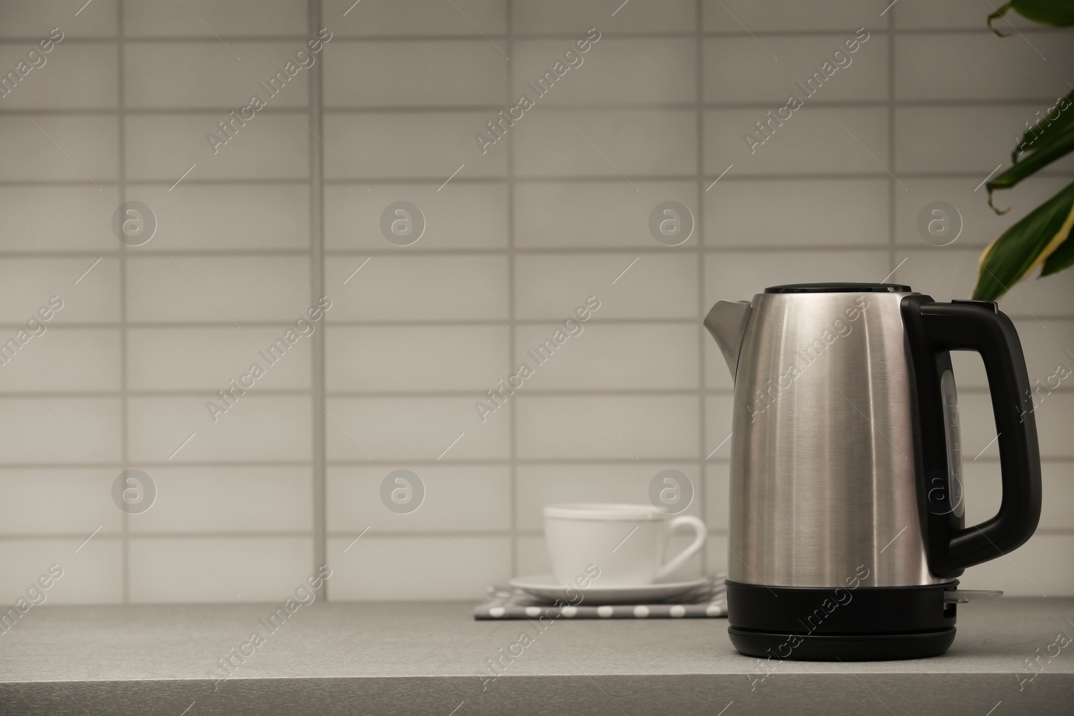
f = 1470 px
| the white ceramic cup range from camera | 118.1 centimeters |
| sensor-to-kettle black lid distance | 97.7 centimeters |
| range to the white saucer | 117.5 centimeters |
| the kettle black base depth value | 93.5 centimeters |
